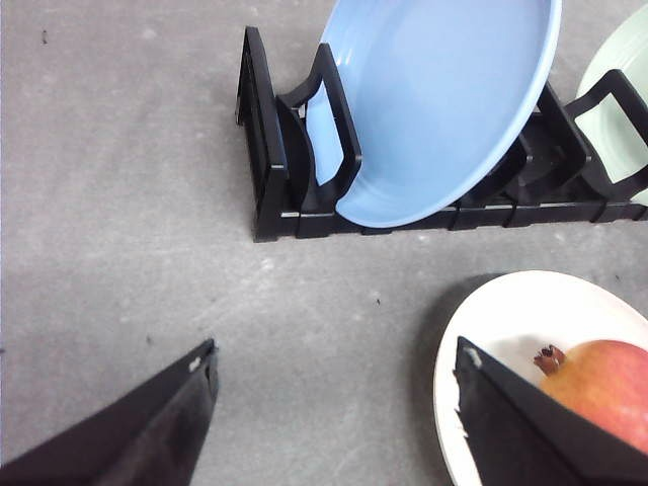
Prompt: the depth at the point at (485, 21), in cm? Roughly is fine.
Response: About 26 cm

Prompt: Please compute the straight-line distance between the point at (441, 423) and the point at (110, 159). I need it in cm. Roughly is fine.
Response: About 27 cm

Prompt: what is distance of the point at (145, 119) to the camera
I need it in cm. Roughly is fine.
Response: About 34 cm

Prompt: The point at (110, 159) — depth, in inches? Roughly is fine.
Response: About 13 in

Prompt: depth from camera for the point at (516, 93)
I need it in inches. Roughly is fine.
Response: About 9 in

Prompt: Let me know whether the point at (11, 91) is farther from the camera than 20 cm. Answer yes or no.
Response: Yes

